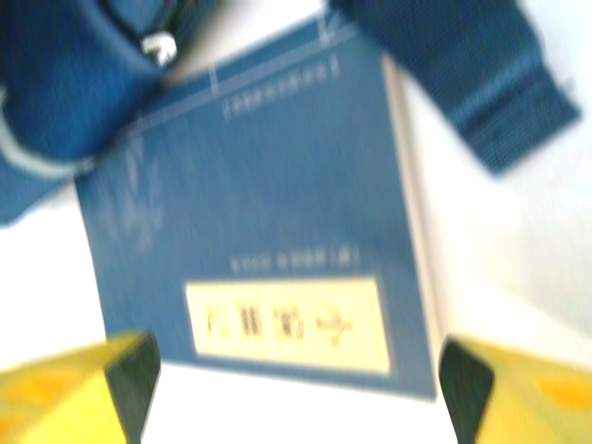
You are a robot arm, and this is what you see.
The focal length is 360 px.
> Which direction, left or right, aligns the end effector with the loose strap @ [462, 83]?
right
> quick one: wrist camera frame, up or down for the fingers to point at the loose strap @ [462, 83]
up
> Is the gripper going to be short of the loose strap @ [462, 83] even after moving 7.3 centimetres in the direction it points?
nope
